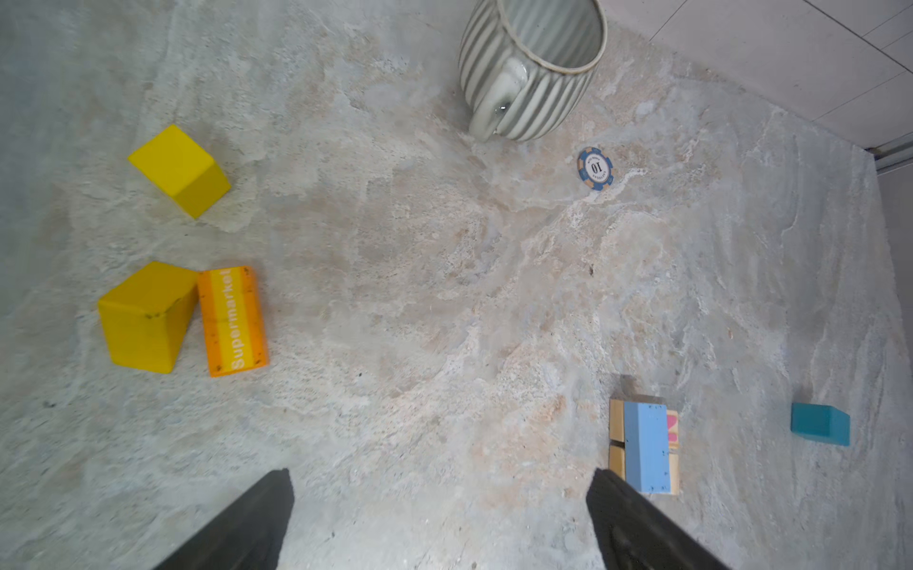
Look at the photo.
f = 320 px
The lateral move that lines the hand up with the blue poker chip is 0.151 meters to the right.
The alignment correction needed for the yellow cube at (172, 161) in the tool frame is 0.147 meters to the left and 0.074 meters up.
From the fingertips, the distance to the yellow block at (229, 303) comes to 0.163 meters.
Moving straight along its axis, the tool tip reaches the level of the blue poker chip after 0.266 meters.
The approach-axis offset between the TCP and the yellow cube at (172, 161) is 0.133 meters.
